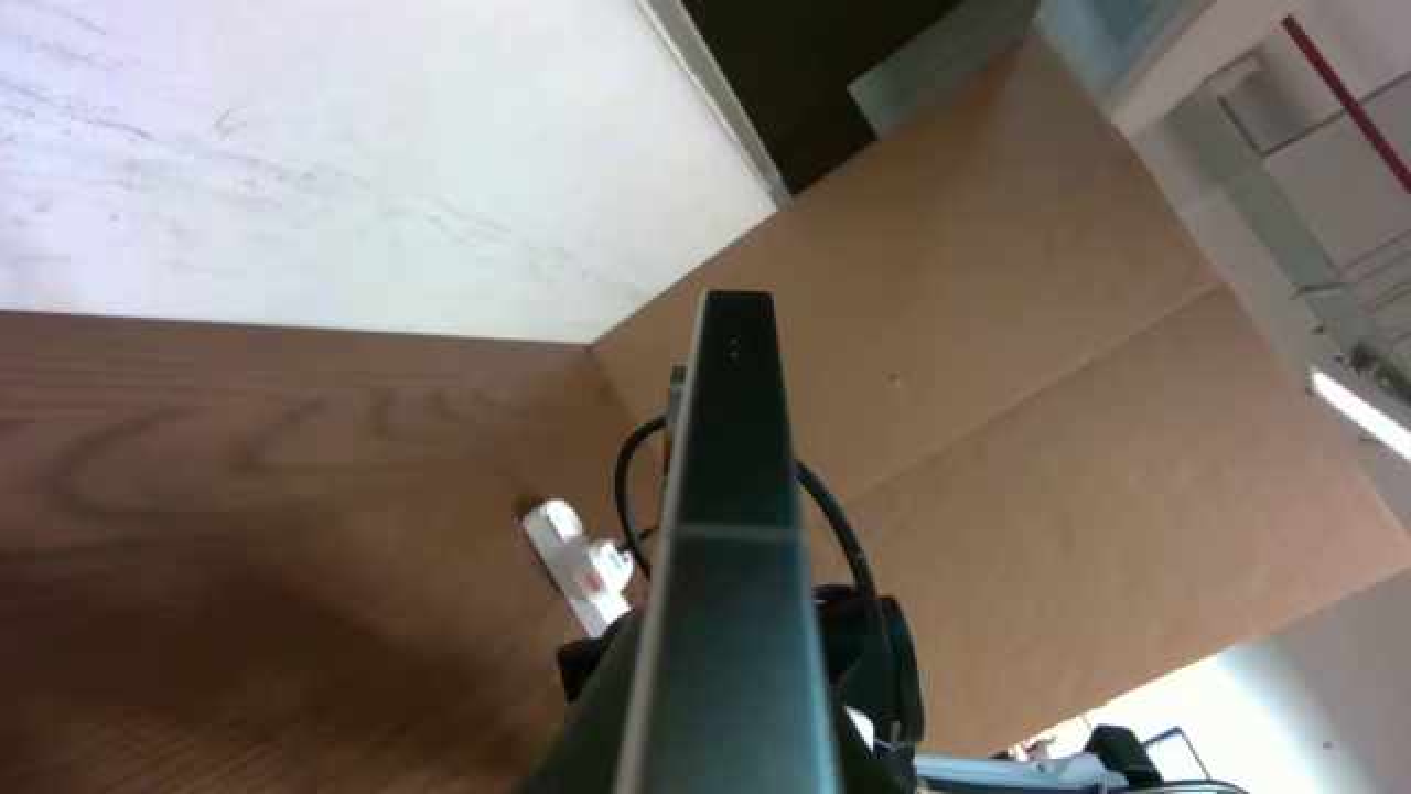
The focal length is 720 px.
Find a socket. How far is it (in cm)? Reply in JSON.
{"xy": [578, 565], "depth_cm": 66.1}
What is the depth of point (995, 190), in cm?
93.7
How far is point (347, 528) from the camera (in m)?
0.49
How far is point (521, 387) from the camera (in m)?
0.85
